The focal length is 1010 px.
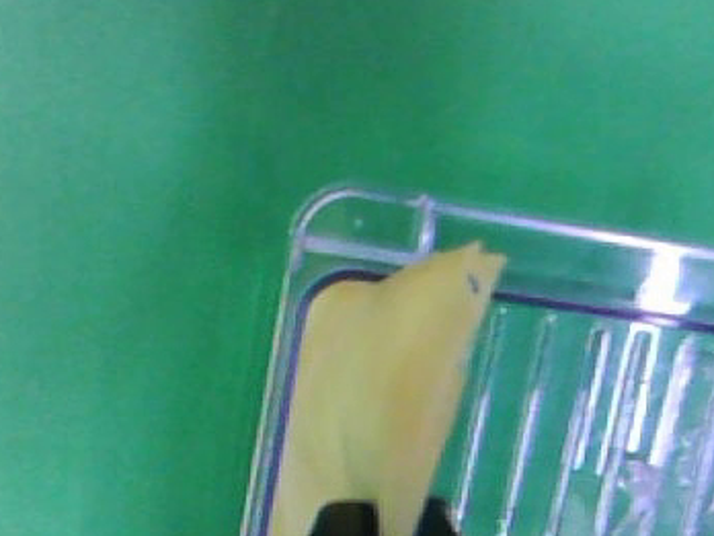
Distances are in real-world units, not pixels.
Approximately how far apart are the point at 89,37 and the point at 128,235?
3.7 centimetres

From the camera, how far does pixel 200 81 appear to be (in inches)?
7.73

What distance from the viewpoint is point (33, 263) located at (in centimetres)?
19.7

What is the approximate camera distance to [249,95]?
0.198 m

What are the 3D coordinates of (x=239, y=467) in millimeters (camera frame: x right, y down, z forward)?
(-25, 42, 211)

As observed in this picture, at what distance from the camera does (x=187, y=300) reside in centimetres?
20.4

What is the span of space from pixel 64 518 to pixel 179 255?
59 millimetres

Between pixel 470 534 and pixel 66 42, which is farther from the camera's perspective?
pixel 470 534

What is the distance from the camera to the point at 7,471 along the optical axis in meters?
0.204

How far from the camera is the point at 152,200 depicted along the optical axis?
19.9cm

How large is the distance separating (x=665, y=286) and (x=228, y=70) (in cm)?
10.3

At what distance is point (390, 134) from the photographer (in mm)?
204

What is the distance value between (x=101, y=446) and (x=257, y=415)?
0.032 meters

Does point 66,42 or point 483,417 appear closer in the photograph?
point 66,42

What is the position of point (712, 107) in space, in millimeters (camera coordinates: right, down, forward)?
(75, -33, 213)

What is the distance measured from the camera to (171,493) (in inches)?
8.27

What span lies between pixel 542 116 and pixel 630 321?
4.9cm

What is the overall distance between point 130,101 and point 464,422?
0.095 m

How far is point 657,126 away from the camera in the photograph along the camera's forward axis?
0.213m

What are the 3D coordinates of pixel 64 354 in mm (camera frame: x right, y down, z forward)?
(-58, 17, 202)
